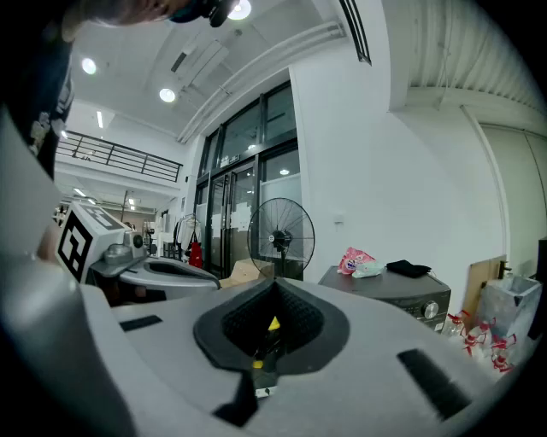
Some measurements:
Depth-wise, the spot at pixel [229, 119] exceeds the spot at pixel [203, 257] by 0.6 m.
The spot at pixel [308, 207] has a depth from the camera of 1.4 m.
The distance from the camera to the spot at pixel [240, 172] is 2.7 m.
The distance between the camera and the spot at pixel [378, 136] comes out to 1.0 m.
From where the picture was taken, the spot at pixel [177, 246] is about 2.7 m away.
